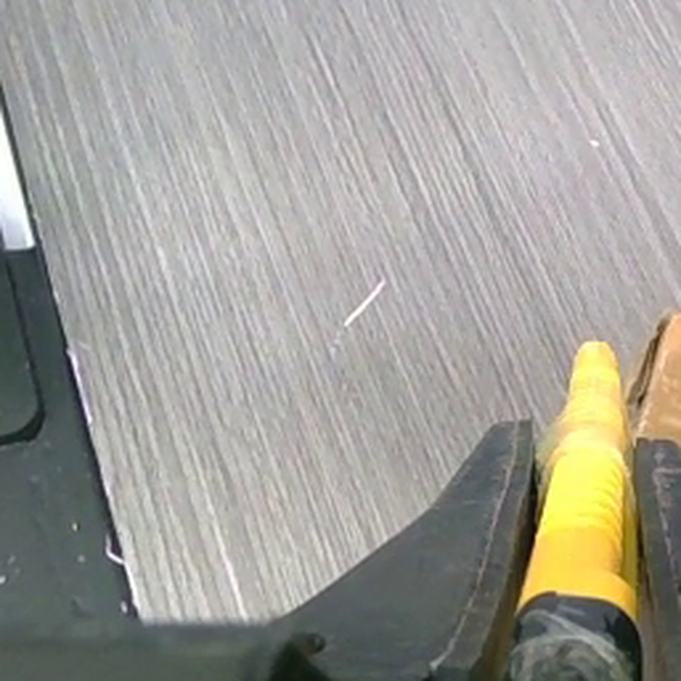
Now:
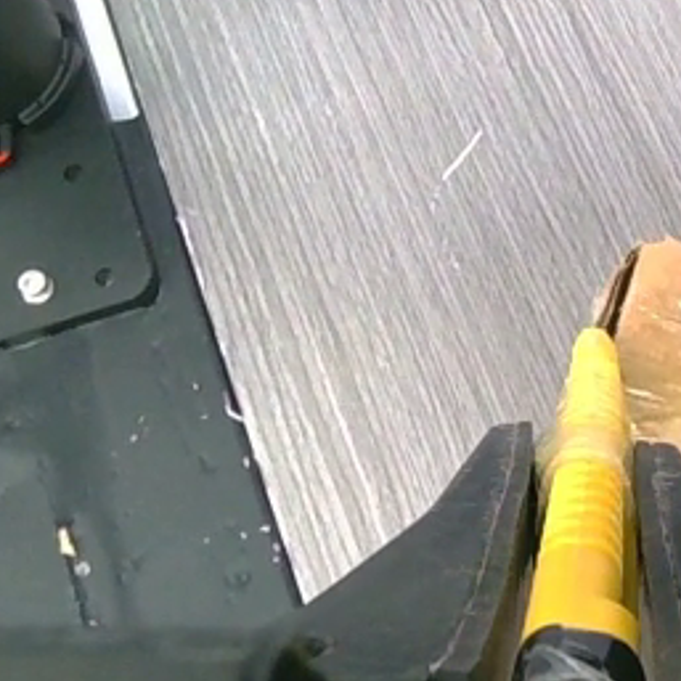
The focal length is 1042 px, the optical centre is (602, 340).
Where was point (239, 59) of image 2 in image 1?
[145, 197]
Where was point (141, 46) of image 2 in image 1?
[43, 177]
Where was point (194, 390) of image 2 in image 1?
[73, 530]
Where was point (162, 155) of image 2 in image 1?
[57, 286]
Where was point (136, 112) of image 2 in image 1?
[32, 242]
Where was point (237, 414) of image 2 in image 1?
[117, 556]
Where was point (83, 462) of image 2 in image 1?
out of view
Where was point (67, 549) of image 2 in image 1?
out of view
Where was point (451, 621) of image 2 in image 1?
on the gripper
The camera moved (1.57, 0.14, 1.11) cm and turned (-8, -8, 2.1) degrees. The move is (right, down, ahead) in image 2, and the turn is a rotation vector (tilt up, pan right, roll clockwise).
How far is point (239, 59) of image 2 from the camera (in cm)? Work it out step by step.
Same point in image 1: (145, 197)
Lens distortion: small
With the camera's turn undone = (145, 197) rotated by (8, 8, -2.1) degrees = (292, 70)
Parallax in x = 292 - 239 = 53 px
Pixels from centre = 292 - 602 = -310 px
Depth = (focal length * move right - pixels from centre * move ahead) / parallax = (1042 * 1.57 - (-310) * 1.11) / 53 = (1635.94 - (-344.1)) / 53 = 1980.04 / 53 = 37.4 cm
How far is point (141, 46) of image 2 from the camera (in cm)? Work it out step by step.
Same point in image 1: (43, 177)
Lens distortion: small
With the camera's turn undone = (43, 177) rotated by (8, 8, -2.1) degrees = (197, 56)
Parallax in x = 197 - 141 = 56 px
Pixels from centre = 197 - 602 = -405 px
Depth = (focal length * move right - pixels from centre * move ahead) / parallax = (1042 * 1.57 - (-405) * 1.11) / 56 = (1635.94 - (-449.55)) / 56 = 2085.49 / 56 = 37.2 cm
